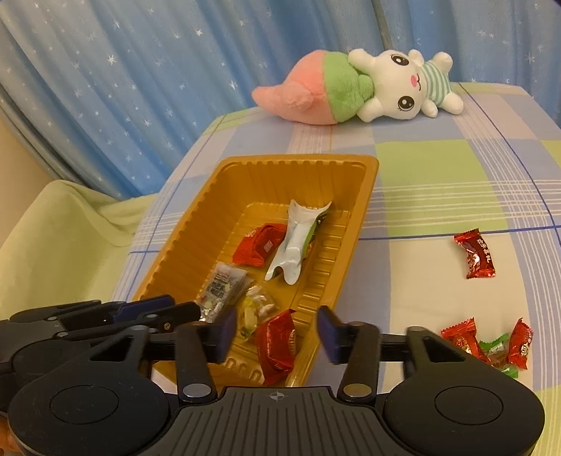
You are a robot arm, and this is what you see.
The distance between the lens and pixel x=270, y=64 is 23.9in.
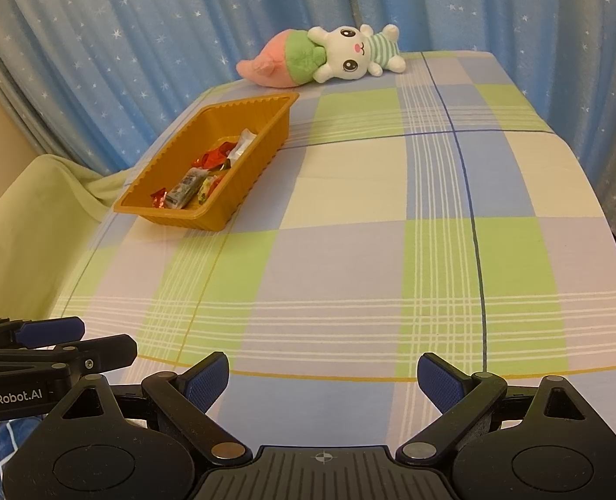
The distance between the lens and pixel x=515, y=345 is 8.6in.
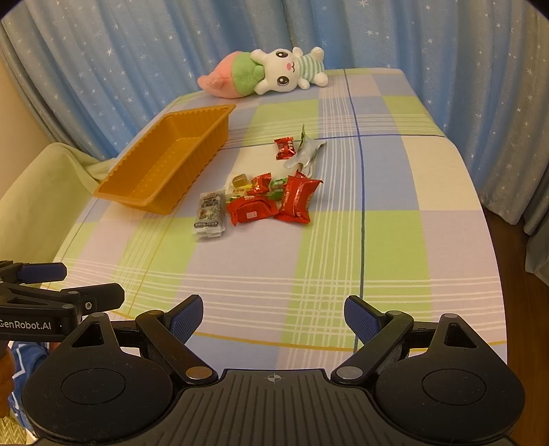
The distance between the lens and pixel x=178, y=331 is 3.8in.
